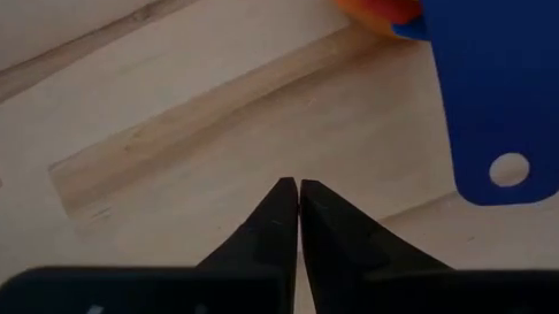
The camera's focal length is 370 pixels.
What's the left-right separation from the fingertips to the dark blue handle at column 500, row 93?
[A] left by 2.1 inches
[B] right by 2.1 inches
B
